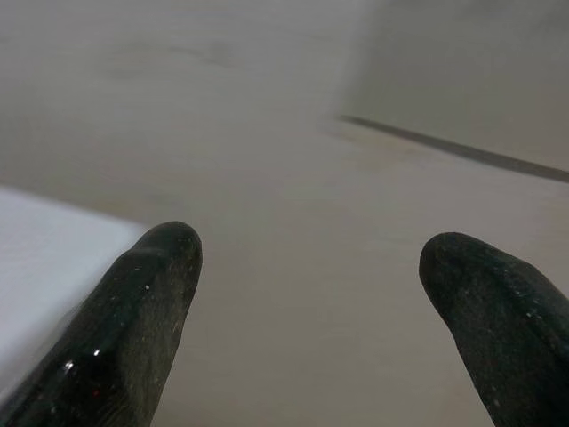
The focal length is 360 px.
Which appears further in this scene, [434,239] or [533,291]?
[434,239]

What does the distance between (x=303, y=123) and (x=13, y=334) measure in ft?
1.053

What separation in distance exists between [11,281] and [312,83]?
1.064 ft

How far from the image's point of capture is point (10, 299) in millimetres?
243

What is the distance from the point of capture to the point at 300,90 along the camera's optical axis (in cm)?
39.8

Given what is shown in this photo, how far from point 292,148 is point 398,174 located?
12.7cm

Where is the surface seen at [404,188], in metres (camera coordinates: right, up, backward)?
(0.136, 0.030, -0.424)

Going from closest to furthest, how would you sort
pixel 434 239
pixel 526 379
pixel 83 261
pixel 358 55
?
pixel 526 379
pixel 434 239
pixel 83 261
pixel 358 55

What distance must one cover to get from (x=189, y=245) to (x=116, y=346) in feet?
0.120

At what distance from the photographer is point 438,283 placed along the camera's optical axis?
0.093m

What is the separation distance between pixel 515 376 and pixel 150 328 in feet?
0.222

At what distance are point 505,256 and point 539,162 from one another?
1.257ft

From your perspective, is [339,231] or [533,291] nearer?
[533,291]

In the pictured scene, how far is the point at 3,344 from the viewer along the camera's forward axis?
0.213 m

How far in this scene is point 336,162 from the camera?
1.395 feet

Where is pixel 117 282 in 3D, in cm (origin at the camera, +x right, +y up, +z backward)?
(-3.2, -1.3, -6.6)

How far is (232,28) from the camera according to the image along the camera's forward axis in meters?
0.385

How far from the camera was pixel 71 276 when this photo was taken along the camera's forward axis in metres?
0.269

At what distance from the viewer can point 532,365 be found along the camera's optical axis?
6.2cm

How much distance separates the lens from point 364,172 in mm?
424

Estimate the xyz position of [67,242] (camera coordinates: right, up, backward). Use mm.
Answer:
(-187, -24, -303)

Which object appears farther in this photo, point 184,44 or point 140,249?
point 184,44

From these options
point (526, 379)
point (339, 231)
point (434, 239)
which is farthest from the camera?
point (339, 231)
